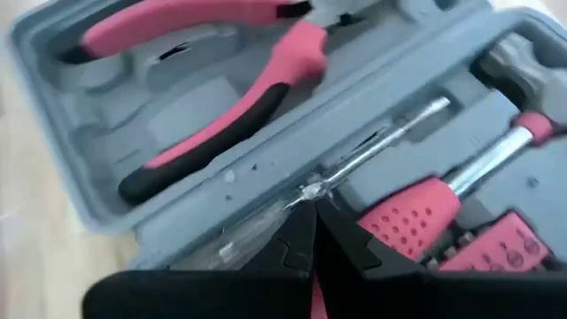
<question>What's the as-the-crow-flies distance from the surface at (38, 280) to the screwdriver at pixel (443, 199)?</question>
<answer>Roughly 16.9 cm.</answer>
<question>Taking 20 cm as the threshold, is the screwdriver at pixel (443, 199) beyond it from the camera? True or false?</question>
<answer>false</answer>
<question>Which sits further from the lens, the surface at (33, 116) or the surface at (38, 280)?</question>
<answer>Farther: the surface at (33, 116)</answer>
